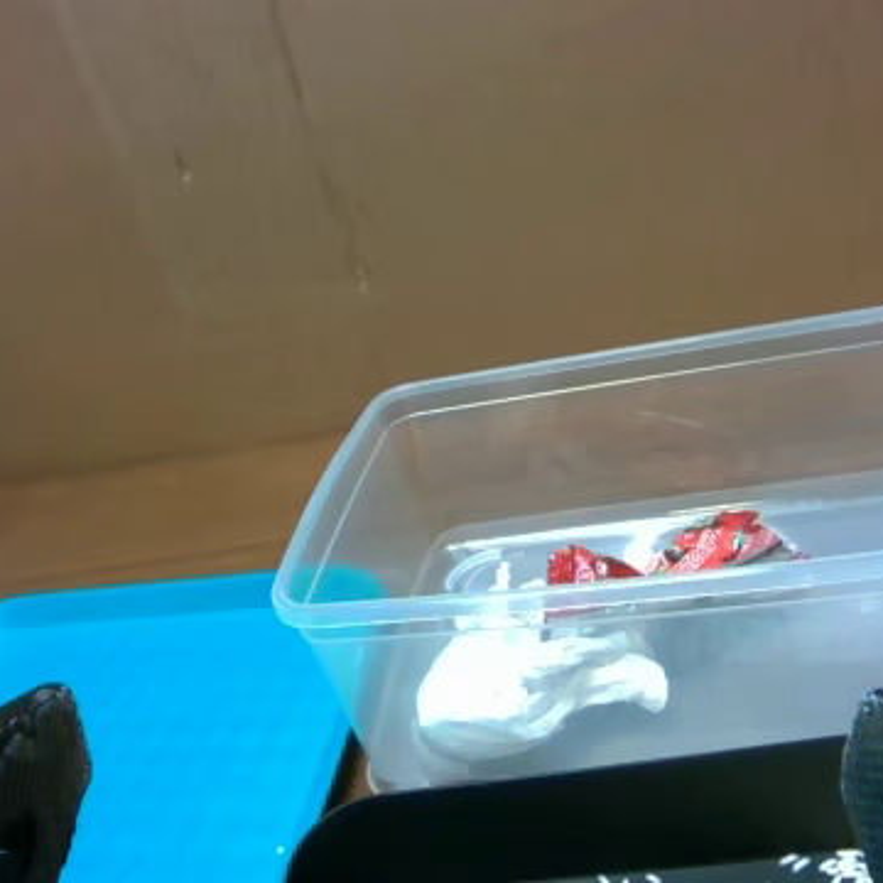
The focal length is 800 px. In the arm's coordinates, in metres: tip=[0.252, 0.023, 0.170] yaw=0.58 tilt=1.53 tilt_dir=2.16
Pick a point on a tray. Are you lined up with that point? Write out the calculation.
Tray: at (214, 724)
Spot straight below the gripper: below the image
Offset right in the image: about -0.166 m
Offset up in the image: about 0.207 m
Image right, in the arm's axes = (cos(yaw), sin(yaw)) = (cos(0.58), sin(0.58)) = (0.836, 0.548)
Image up, in the arm's axes = (-sin(yaw), cos(yaw)) = (-0.548, 0.836)
Move = offset right * image right + offset up * image up = -0.166 * (0.836, 0.548) + 0.207 * (-0.548, 0.836) = (-0.252, 0.082) m
Goal = tip + move = (0.252, 0.023) + (-0.252, 0.082) = (0.000, 0.105) m
Distance to move = sqrt((-0.252)^2 + 0.082^2) = 0.265 m
Lined up (within 0.02 m)? 0.265 >= 0.02, so no
